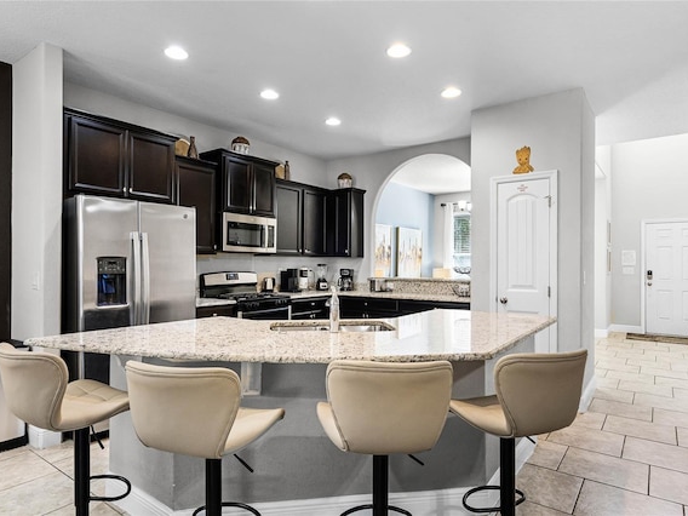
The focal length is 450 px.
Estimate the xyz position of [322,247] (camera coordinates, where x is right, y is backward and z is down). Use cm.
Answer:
(-29, -616, -14)

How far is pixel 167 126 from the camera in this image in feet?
14.8

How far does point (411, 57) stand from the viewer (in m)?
3.22

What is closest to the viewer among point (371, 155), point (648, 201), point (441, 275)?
point (371, 155)

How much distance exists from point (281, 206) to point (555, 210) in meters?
3.03

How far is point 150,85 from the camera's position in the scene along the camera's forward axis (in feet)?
12.4

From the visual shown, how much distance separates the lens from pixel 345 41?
301 cm

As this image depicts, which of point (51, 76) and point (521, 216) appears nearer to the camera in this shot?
point (51, 76)

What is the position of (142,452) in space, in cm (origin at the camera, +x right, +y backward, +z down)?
(-97, -218, 93)

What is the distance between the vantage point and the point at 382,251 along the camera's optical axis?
8359mm

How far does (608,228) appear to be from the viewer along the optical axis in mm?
7817

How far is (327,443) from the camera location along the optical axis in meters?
2.11

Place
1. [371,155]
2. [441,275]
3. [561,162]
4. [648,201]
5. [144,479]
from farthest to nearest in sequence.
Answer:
1. [441,275]
2. [648,201]
3. [371,155]
4. [561,162]
5. [144,479]

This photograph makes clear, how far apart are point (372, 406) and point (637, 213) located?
8208mm

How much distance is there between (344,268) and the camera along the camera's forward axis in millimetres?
6426

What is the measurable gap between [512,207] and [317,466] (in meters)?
2.95

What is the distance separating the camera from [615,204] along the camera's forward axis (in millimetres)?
8047

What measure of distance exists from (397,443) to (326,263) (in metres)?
5.07

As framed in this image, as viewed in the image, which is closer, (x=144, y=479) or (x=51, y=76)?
(x=144, y=479)

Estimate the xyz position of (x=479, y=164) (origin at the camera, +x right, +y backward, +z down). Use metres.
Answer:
(1.28, -4.31, -0.89)

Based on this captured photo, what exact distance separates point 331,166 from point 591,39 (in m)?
4.08

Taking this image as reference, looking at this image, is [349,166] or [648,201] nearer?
[349,166]

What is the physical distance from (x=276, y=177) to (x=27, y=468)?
377cm
